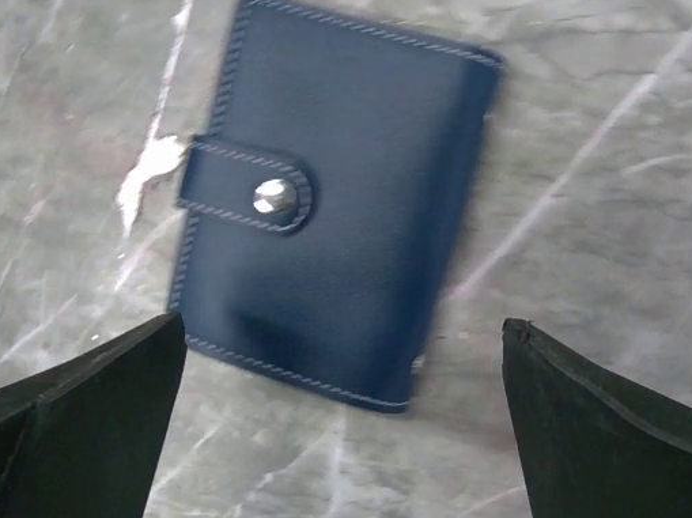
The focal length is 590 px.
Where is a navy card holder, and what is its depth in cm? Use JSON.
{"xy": [332, 159], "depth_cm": 16.5}
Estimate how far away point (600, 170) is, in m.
0.17
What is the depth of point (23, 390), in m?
0.10
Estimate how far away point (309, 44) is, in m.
0.17
